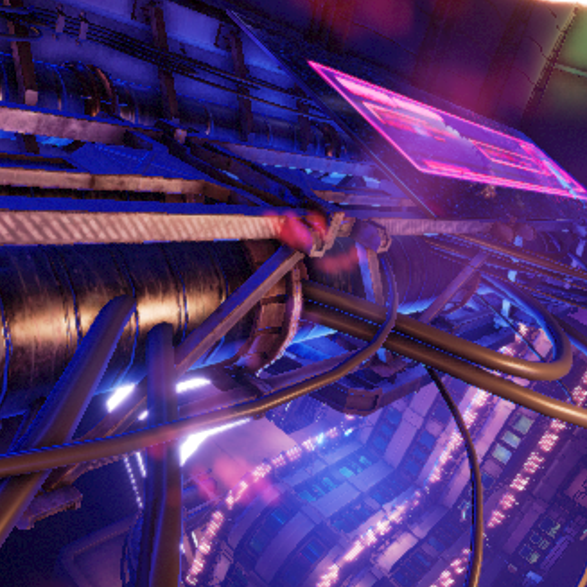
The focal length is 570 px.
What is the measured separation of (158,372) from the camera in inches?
147

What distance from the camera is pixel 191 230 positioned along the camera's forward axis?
389cm

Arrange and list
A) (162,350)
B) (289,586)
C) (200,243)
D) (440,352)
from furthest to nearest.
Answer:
(289,586) > (440,352) > (200,243) > (162,350)

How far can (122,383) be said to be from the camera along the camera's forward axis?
4.42m

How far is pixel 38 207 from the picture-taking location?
3004 mm

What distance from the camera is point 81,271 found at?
154 inches

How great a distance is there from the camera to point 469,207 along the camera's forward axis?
8.09 m

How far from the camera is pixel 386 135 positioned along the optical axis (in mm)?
8364

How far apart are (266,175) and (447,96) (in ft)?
37.4

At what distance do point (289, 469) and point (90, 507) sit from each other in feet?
102

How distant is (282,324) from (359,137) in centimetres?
314

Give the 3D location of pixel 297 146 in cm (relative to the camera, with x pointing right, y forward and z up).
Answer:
(4, 1003, 246)

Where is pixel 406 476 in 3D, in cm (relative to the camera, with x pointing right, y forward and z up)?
(841, 4250, -1388)

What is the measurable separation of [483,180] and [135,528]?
29714 millimetres

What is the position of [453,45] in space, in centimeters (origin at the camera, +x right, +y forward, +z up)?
(399, 1524, 617)

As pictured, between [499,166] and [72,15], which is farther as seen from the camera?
[499,166]

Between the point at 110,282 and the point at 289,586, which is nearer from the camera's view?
the point at 110,282

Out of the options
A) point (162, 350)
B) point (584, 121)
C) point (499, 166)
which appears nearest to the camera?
point (162, 350)

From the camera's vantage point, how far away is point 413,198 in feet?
22.8

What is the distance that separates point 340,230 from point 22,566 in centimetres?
6648

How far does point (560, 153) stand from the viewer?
22.5 meters

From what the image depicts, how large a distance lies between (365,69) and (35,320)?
935 cm

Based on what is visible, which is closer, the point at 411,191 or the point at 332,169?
the point at 411,191
